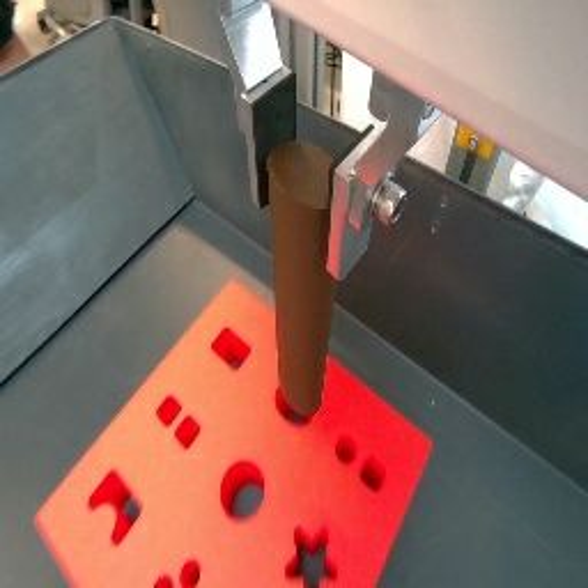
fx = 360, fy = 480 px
<question>The point at (315, 476) is how far from the camera? Use centimeters. A rough figure will do.</question>
<answer>28 centimetres</answer>
<question>depth from camera for the point at (531, 412)
Use centimeters. A rough figure will do.</question>
<answer>32 centimetres</answer>
<question>What depth would a depth sensor at the camera report for the point at (419, 325)? Use centimeters. A rough figure will do.</question>
<answer>36 centimetres</answer>
<question>Estimate how far from the lens the point at (272, 398) is. Use centimeters. A rough figure will do.</question>
<answer>32 centimetres</answer>
